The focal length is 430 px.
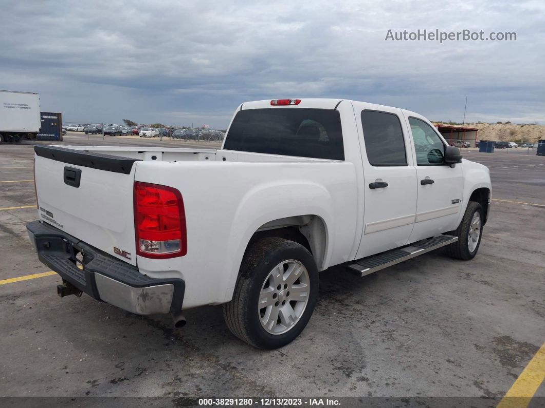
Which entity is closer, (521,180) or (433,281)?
(433,281)

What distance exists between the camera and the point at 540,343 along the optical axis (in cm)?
357

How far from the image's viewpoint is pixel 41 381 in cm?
278

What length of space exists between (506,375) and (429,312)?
1035 millimetres

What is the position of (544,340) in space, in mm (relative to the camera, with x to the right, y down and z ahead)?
(2270, 1142, 3621)

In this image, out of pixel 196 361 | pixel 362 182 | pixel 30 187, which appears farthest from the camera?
pixel 30 187

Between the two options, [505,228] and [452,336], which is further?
[505,228]

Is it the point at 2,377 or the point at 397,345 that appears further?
the point at 397,345

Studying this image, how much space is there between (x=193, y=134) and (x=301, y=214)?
4719 cm

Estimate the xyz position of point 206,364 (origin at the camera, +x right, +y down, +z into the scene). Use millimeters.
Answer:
(-460, 1125, 3041)

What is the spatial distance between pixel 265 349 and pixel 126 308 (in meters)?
1.13

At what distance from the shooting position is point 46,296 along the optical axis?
4066 mm

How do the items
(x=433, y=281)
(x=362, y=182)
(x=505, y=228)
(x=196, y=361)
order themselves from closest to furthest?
(x=196, y=361)
(x=362, y=182)
(x=433, y=281)
(x=505, y=228)

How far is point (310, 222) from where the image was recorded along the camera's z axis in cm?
355

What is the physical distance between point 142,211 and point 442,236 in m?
3.95

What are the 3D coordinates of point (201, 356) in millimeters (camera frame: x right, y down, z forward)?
(-512, 1106, 3141)

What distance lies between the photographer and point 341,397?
272 cm

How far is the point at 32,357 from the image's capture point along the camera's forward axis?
305cm

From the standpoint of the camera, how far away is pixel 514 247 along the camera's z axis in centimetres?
662

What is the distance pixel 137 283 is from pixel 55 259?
3.90ft

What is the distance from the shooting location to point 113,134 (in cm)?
5416

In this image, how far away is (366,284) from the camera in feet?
15.5

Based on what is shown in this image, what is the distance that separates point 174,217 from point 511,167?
2701 cm
